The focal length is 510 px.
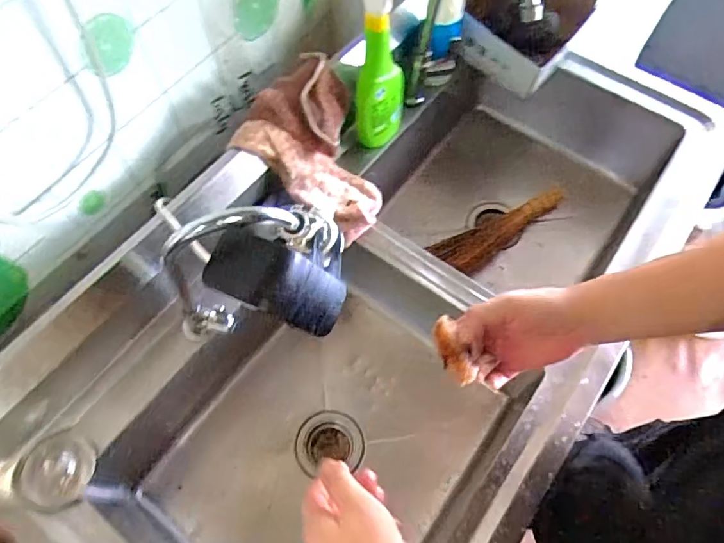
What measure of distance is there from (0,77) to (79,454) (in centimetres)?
45.3

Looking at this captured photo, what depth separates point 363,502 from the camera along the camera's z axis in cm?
41.6

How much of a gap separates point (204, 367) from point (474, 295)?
1.590 ft

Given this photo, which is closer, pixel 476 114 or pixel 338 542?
pixel 338 542

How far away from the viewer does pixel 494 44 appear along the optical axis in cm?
91.6

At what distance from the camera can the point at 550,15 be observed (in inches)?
35.41

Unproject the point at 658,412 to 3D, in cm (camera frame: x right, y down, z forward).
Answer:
(85.1, 40.4, 146.2)

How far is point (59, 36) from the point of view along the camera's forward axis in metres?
0.534

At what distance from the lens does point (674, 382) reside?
1.456m

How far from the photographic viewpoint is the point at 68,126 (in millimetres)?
617

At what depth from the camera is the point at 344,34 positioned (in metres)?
0.900

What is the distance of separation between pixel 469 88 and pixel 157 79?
0.692m

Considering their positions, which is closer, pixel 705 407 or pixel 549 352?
pixel 549 352

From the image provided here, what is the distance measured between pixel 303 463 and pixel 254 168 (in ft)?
1.584

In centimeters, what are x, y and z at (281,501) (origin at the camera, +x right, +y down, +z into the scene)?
(-15.4, 44.1, 97.4)

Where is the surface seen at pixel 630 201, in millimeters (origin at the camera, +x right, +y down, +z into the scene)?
(573, -149, 1084)

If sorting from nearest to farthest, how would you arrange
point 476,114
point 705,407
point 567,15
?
point 567,15 < point 476,114 < point 705,407

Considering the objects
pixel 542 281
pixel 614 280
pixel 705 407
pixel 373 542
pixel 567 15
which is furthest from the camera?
pixel 705 407

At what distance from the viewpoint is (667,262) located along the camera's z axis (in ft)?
1.508

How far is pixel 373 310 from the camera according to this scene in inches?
36.42

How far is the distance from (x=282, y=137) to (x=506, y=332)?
431 millimetres

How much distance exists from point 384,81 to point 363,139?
0.378ft

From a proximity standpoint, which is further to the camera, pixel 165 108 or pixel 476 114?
pixel 476 114
